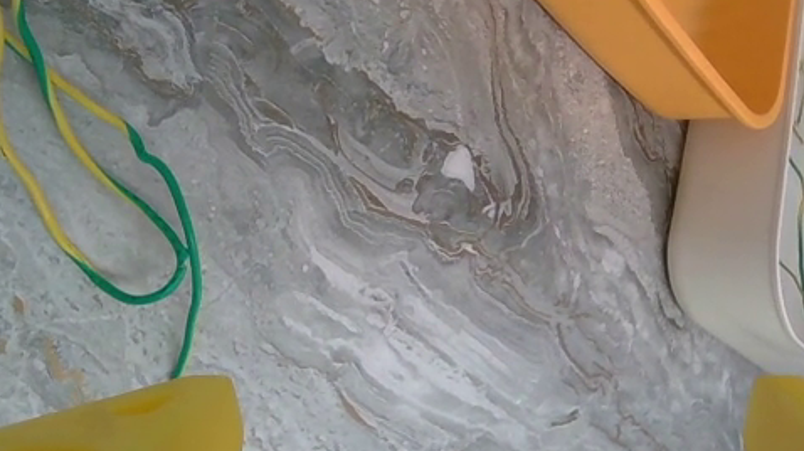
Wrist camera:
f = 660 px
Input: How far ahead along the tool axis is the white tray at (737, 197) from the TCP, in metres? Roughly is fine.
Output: 0.28 metres
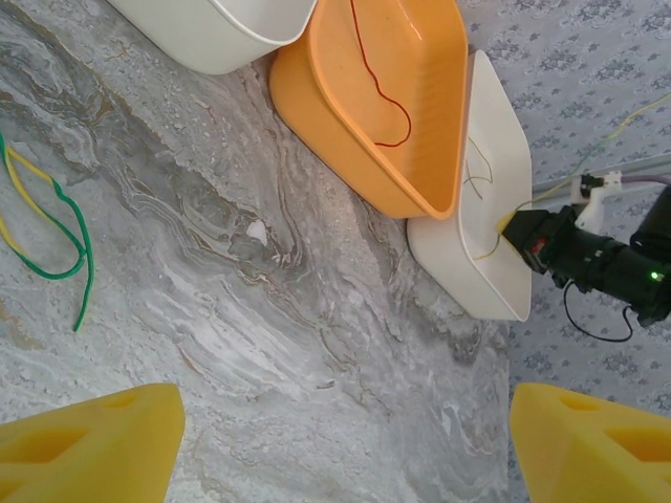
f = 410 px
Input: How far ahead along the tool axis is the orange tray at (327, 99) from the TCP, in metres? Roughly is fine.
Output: 0.26 metres
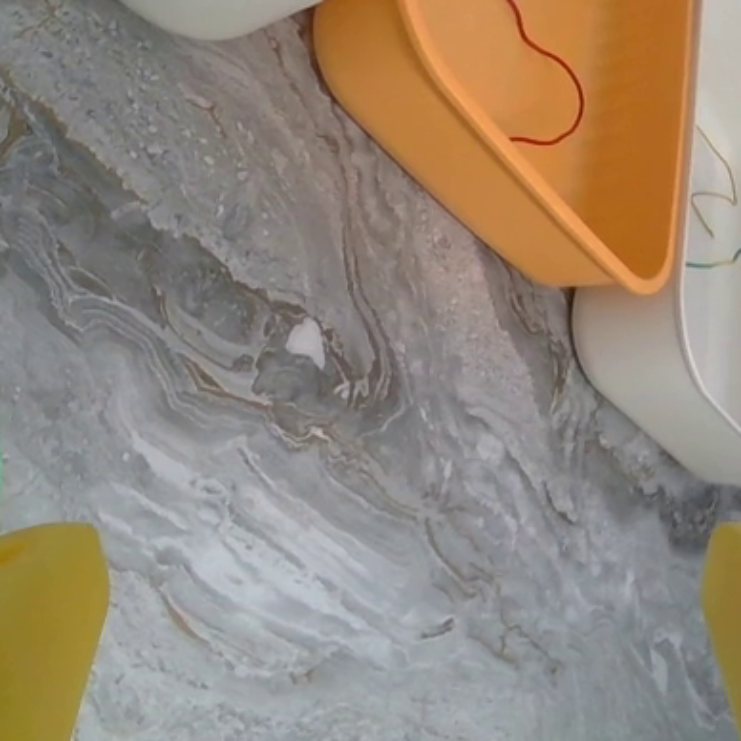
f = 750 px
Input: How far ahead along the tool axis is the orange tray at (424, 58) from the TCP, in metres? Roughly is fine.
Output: 0.22 metres
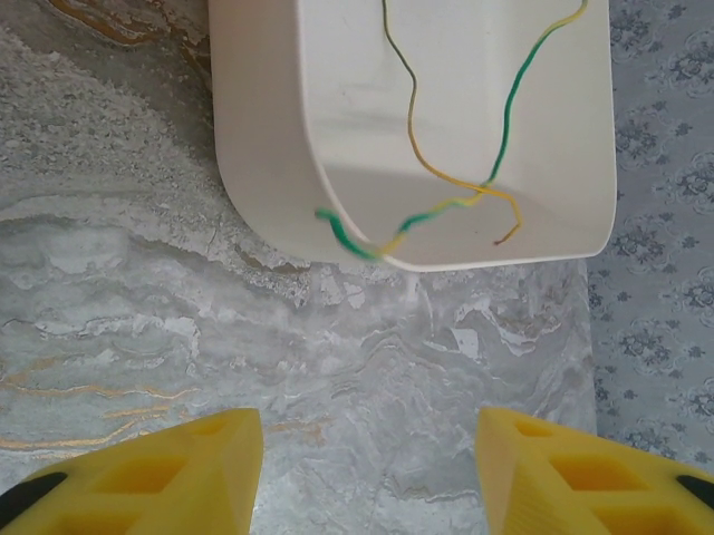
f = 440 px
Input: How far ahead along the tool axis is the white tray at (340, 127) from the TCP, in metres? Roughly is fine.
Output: 0.17 metres
